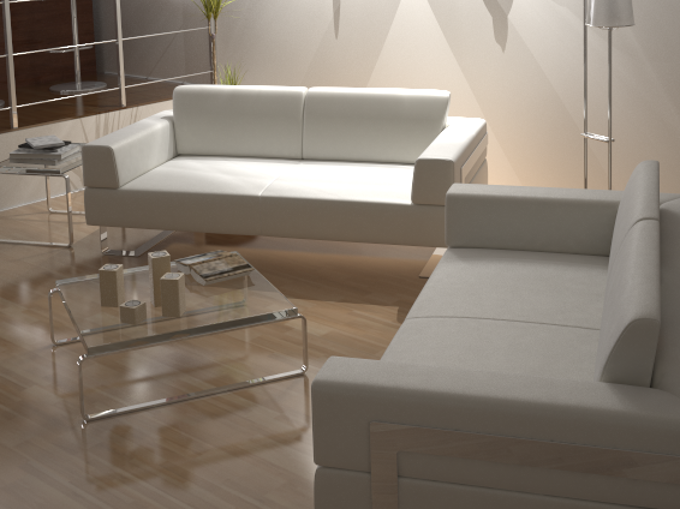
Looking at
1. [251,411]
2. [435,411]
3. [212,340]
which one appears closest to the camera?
[435,411]

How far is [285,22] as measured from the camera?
646 cm

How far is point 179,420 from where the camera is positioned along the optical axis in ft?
11.8

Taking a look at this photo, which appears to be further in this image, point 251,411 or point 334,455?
point 251,411

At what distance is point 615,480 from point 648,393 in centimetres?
20

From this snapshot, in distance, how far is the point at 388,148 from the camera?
202 inches

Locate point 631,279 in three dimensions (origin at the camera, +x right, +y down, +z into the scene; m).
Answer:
(0.70, 0.06, 2.61)

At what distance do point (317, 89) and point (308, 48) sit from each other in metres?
1.23

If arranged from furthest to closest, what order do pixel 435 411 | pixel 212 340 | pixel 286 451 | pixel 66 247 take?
pixel 66 247, pixel 212 340, pixel 286 451, pixel 435 411

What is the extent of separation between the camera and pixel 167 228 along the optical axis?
4.91 m

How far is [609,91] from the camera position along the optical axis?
4477 mm

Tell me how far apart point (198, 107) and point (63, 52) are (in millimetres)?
2137

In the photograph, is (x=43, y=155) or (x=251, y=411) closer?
(x=251, y=411)

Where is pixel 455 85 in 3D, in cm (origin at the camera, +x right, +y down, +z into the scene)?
(64, -92, 572)

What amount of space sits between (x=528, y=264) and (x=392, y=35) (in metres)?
2.58

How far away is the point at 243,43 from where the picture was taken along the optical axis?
22.2 feet

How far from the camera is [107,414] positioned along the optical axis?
3.64 meters

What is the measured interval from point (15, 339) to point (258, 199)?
1.17 meters

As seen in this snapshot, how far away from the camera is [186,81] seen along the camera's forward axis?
285 inches

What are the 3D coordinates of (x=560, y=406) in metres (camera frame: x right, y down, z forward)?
(0.47, 0.31, 2.34)

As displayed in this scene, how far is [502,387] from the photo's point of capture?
243 centimetres

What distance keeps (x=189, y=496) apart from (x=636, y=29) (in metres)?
3.07

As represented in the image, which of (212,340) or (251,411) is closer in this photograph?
(251,411)
